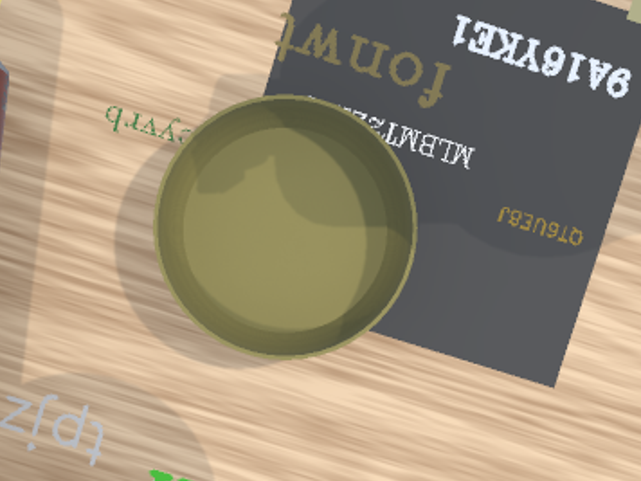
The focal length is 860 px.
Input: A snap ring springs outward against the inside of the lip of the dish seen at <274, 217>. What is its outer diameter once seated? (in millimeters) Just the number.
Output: 68
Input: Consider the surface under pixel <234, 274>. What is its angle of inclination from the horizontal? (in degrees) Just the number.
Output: 0
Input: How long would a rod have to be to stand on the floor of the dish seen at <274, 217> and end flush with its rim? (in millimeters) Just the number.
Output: 14
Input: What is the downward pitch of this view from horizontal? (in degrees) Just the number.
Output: 87
